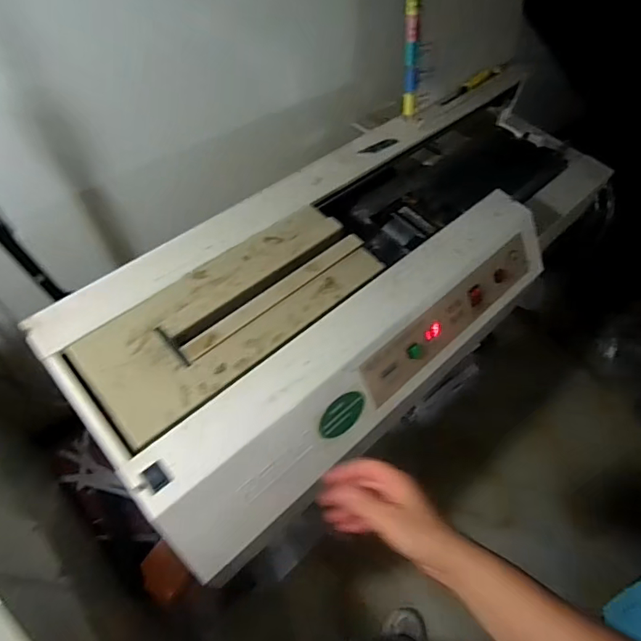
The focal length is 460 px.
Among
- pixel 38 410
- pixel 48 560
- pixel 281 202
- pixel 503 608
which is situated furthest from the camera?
pixel 38 410

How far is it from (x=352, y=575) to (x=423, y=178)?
1064mm

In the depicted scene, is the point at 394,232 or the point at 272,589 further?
the point at 272,589

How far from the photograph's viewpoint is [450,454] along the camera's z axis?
1.731 metres

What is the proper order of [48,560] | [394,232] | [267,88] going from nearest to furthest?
1. [48,560]
2. [394,232]
3. [267,88]

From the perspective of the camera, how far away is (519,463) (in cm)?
158.7

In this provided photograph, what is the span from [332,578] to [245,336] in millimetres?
946

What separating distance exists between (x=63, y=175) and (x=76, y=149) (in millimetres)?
57

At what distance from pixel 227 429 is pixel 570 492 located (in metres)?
1.369

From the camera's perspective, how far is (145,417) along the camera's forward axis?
1.866 feet

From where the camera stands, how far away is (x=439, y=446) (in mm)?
1761

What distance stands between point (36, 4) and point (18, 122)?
190mm

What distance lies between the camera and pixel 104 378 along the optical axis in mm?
597

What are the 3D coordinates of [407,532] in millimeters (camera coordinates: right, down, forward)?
(79, 194, 419)

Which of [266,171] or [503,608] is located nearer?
[503,608]

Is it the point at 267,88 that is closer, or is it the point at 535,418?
the point at 267,88

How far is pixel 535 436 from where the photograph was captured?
5.177 feet

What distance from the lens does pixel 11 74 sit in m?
0.758

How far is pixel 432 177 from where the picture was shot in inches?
39.89

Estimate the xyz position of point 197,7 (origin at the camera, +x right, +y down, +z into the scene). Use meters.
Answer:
(-0.247, -0.630, 0.919)

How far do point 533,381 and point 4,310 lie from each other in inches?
62.47

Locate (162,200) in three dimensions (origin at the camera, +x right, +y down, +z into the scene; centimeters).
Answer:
(-37.7, -28.7, 109.1)

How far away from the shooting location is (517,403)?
1632mm
